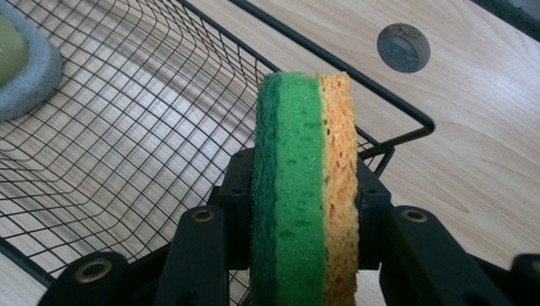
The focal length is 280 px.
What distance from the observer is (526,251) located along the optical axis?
0.216 meters

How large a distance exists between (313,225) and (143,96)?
19.5cm

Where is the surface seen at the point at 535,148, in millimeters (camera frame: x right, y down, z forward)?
(229, -4, 236)

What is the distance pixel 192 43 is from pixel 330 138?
185 mm

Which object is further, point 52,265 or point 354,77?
point 52,265

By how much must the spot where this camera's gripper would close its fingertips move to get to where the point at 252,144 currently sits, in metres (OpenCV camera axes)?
(-0.022, -0.015, 0.104)

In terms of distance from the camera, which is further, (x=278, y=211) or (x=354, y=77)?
(x=354, y=77)

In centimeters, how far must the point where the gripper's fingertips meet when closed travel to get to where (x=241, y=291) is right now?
12.3

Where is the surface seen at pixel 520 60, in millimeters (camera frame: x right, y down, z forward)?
(231, -86, 253)

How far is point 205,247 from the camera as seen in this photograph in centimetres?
6.2

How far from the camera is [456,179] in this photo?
224 mm

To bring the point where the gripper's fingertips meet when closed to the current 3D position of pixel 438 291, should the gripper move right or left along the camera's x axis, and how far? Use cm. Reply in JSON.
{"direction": "right", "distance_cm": 2.2}

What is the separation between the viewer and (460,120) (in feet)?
0.770

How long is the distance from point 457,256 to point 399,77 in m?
0.213

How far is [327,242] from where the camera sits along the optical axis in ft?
0.221

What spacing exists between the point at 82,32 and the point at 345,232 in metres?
0.259

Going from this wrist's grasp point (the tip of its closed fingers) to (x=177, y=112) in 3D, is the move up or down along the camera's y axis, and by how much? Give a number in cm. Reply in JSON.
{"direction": "up", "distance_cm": 4.0}

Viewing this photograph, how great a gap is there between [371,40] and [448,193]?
5.70 inches

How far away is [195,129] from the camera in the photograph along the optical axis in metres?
0.215

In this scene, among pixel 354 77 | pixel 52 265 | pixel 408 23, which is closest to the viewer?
pixel 354 77

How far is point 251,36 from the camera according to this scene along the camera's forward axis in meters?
0.235

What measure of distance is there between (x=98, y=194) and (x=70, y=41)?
127 millimetres

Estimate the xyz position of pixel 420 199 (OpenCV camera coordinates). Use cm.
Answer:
(12.0, 3.6, 21.8)

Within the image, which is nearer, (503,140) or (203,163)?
(203,163)

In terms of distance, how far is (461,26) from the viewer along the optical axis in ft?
0.837

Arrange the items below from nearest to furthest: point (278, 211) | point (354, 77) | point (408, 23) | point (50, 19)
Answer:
point (278, 211)
point (354, 77)
point (50, 19)
point (408, 23)

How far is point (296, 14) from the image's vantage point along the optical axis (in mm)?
243
